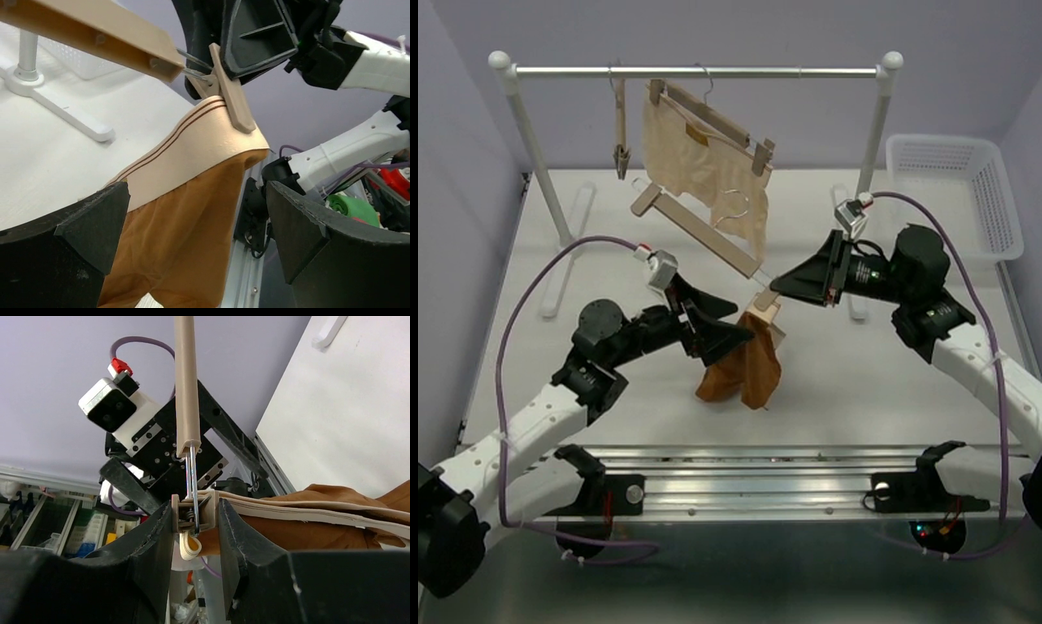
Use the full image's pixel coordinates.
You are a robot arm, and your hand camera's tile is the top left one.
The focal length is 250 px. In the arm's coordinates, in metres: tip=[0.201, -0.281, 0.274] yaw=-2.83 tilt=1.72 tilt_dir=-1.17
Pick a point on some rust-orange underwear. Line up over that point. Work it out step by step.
Rust-orange underwear: at (185, 257)
Going straight down, the gripper lands at: (197, 184)
Gap right in the image ≈ 0.020 m (measured in the arm's xy plane; from this camera angle, the point appears left of the landing spot)
Gap up in the image ≈ -0.017 m
Image right, in the arm's axes = (cos(yaw), sin(yaw)) = (cos(-2.83), sin(-2.83)) = (-0.952, -0.307)
Image up, in the arm's axes = (-sin(yaw), cos(yaw)) = (0.307, -0.952)
Move = gap right * image right + gap up * image up = 0.020 * (-0.952, -0.307) + (-0.017) * (0.307, -0.952) = (-0.024, 0.010) m
Target = tip + move = (0.201, -0.281) + (-0.024, 0.010) = (0.177, -0.271) m
Length of the move = sqrt((-0.024)^2 + 0.010^2) = 0.026 m
Lined up before the move (within 0.02 m)? 0.026 >= 0.02, so no
